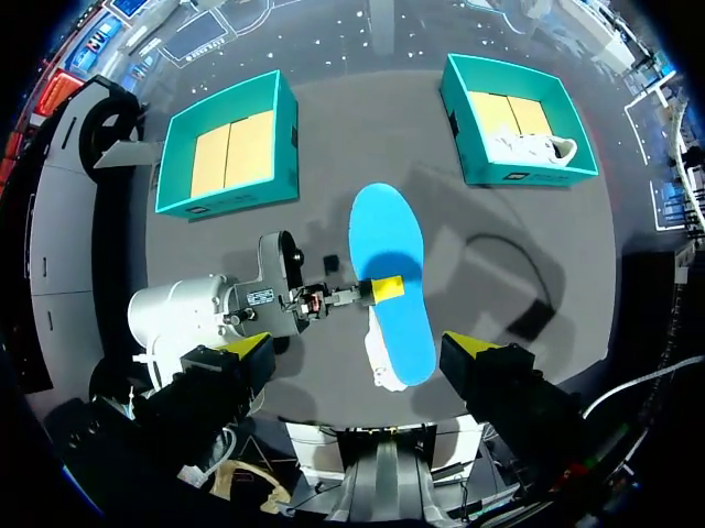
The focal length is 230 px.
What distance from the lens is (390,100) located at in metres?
0.513

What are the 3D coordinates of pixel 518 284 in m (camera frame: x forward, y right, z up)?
(0.475, 0.396, -0.076)

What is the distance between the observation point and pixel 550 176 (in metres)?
0.387

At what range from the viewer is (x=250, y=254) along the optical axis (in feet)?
1.786

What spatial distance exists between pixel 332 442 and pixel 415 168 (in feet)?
3.398

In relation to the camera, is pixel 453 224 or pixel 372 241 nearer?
pixel 372 241

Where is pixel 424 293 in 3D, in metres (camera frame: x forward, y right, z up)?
(0.501, 0.149, -0.088)

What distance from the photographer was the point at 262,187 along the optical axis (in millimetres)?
427

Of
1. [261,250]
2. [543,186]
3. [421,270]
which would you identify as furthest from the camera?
[543,186]

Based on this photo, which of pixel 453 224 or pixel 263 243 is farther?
pixel 453 224

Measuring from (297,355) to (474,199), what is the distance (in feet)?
1.863

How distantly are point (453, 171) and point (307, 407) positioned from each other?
709mm

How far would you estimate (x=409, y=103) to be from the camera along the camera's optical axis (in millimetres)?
508

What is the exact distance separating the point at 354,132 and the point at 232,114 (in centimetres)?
36.7

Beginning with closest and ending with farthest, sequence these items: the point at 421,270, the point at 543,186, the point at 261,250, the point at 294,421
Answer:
the point at 261,250 < the point at 421,270 < the point at 543,186 < the point at 294,421

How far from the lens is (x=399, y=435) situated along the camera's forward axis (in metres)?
0.749

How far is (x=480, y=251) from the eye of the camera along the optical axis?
19.21 inches

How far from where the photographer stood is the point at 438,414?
0.486 meters

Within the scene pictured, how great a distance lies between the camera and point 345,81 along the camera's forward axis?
52.8 centimetres

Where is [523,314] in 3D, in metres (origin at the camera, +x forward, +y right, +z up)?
(0.471, 0.422, -0.154)

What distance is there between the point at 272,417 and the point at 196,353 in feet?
2.216

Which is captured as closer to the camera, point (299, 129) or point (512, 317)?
point (512, 317)

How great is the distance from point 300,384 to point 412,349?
41.1 centimetres
